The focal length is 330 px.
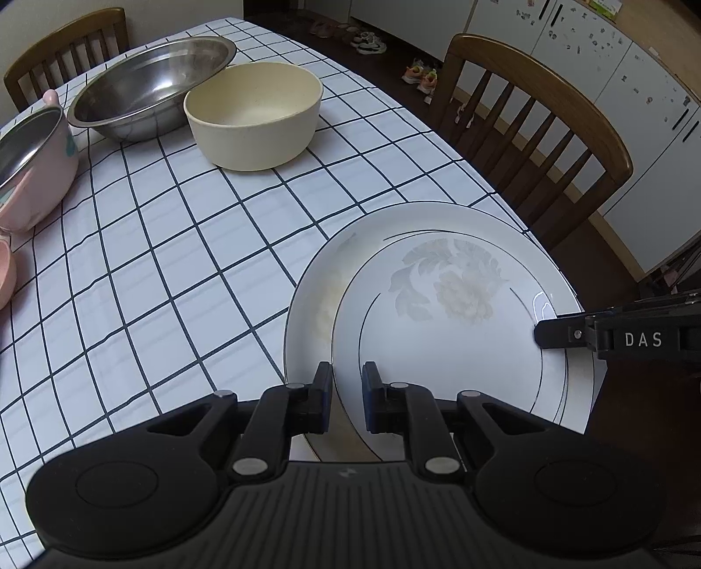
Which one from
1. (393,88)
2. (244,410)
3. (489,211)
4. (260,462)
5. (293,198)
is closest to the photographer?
(260,462)

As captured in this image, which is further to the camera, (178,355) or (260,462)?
(178,355)

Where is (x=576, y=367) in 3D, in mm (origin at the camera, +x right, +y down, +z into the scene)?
(161, 53, 184)

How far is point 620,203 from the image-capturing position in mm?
1208

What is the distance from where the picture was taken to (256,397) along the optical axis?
0.18 m

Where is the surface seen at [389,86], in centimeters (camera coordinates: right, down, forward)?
(25.5, -121.8, 167.3)

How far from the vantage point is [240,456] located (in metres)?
0.06

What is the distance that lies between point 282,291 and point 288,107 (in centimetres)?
18.7

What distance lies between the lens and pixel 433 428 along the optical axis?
7.5cm

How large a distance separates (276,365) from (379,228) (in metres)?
0.10

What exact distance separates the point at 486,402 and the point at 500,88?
1895 millimetres

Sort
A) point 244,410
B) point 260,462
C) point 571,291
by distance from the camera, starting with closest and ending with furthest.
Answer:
point 260,462, point 244,410, point 571,291

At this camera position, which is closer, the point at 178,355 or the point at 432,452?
the point at 432,452

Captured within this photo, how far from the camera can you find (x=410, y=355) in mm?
179

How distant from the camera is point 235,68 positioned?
236 mm

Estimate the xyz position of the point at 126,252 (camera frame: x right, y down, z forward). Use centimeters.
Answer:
(-16.7, -2.9, 20.6)

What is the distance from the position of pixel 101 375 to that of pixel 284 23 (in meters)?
2.99

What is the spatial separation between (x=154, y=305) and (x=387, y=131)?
0.859 feet

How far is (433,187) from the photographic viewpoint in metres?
0.27

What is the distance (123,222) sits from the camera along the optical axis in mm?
217

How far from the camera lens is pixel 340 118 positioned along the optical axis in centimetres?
30.0

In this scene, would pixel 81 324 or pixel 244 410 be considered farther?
pixel 81 324

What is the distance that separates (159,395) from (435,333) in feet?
0.56
